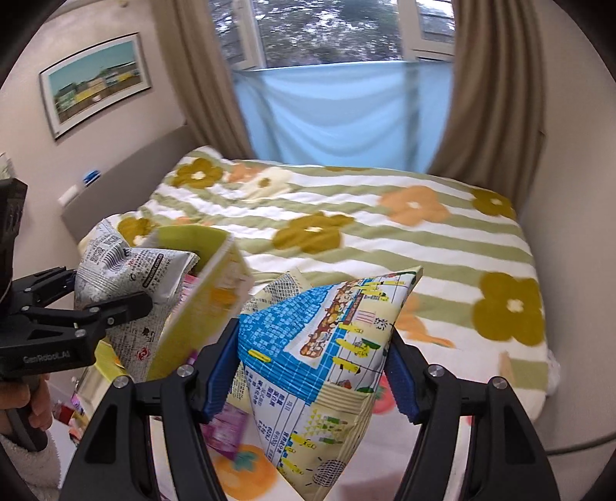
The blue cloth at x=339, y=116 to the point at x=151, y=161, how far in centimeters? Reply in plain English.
I get 115.4 cm.
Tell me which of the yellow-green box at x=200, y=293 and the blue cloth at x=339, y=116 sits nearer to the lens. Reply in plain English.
The yellow-green box, it seems.
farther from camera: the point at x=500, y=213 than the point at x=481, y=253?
yes
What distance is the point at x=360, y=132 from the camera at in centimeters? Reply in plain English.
The point at x=360, y=132 sits about 117.6 cm away.
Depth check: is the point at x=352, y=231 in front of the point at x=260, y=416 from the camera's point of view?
no
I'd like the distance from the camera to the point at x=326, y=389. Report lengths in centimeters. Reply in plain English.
Approximately 8.5 cm.
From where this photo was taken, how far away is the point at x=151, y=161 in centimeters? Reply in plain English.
Close to 112.4 cm.
